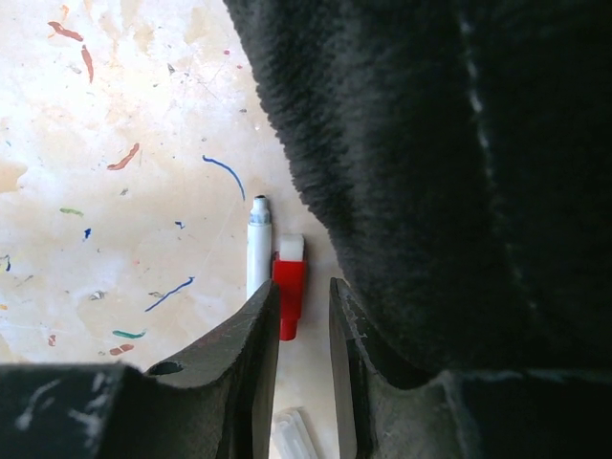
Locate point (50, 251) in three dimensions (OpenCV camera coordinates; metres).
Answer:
(-0.099, 0.009, 0.161)

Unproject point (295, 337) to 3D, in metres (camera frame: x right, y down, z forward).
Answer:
(-0.004, 0.043, 0.164)

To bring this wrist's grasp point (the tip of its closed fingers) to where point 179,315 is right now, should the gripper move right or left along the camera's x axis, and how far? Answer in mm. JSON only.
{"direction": "left", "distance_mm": 51}

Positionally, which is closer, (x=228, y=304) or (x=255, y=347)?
(x=255, y=347)

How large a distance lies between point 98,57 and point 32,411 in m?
0.14

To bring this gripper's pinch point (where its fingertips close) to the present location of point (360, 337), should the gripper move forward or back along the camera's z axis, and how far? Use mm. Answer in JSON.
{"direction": "back", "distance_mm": 56}

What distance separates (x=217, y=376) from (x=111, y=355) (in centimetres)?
12.9

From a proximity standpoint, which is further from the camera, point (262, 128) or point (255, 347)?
point (262, 128)

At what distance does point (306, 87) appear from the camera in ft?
0.22

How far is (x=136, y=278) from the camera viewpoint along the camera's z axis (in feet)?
0.54

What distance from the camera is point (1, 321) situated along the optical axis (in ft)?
0.55

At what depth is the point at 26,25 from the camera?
143mm

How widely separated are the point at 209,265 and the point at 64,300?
6.0 cm

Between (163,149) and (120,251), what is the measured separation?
0.04 metres

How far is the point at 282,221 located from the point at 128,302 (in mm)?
70

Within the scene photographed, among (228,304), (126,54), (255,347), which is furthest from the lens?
(228,304)

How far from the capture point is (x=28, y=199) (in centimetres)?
15.6

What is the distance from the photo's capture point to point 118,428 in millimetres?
35

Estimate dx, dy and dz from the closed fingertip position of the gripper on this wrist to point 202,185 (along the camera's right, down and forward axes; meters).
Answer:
(-0.039, -0.038, 0.009)

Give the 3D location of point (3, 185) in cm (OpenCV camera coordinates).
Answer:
(-11.2, -1.7, 15.5)

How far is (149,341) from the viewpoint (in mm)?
171

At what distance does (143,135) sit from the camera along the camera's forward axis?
15.2 centimetres

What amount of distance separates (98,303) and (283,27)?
144mm

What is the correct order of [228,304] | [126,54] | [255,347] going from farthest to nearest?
1. [228,304]
2. [126,54]
3. [255,347]

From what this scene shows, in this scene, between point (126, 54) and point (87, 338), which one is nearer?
point (126, 54)

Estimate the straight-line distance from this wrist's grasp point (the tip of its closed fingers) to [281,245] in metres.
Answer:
0.02

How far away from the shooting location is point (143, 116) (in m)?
0.15
